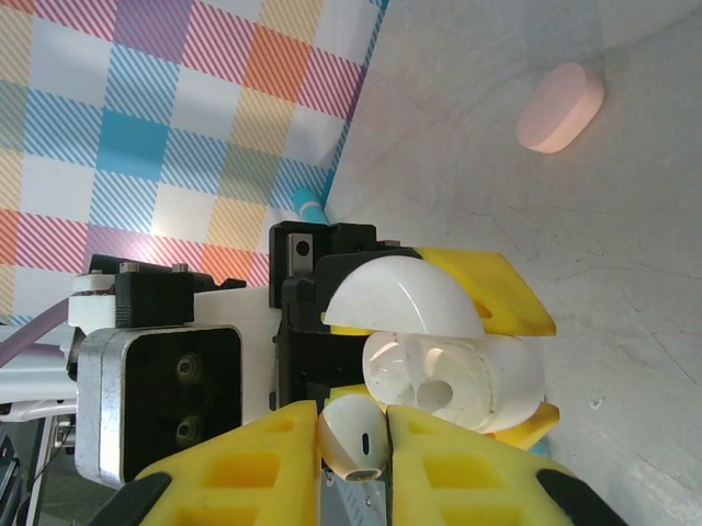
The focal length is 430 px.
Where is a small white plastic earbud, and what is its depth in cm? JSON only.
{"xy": [352, 427], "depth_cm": 8.1}
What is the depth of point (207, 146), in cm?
66.5
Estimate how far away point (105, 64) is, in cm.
57.9
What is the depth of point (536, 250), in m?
0.310
